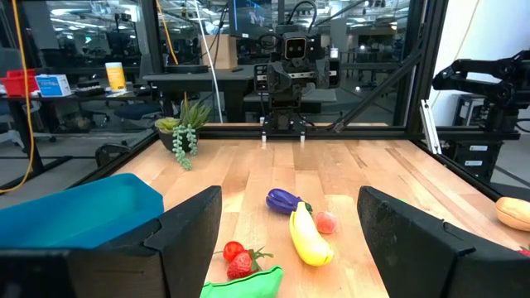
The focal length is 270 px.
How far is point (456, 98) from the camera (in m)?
3.068
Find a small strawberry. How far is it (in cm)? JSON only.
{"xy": [243, 266], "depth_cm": 28.4}
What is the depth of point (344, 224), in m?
0.387
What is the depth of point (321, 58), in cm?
57.4
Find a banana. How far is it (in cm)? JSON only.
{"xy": [313, 248], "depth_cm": 29.5}
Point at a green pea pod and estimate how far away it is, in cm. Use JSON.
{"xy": [258, 285], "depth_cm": 25.4}
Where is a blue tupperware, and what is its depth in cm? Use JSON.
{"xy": [84, 215], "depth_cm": 37.7}
